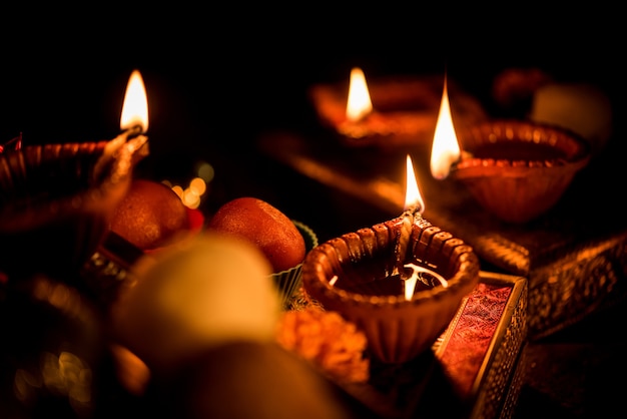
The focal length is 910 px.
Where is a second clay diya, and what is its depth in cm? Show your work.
Location: (384, 283)
Edges: (303, 279), (474, 287)
Size in the image = √((474 - 303)² + (287 - 279)²) = 171 px
Actual size ≈ 6.8 cm
Depth = focal length · actual size / size in the image = 910 · 6.8 / 171 = 36.2 cm
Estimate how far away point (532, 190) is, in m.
0.46
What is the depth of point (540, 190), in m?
0.46
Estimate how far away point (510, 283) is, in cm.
42.0
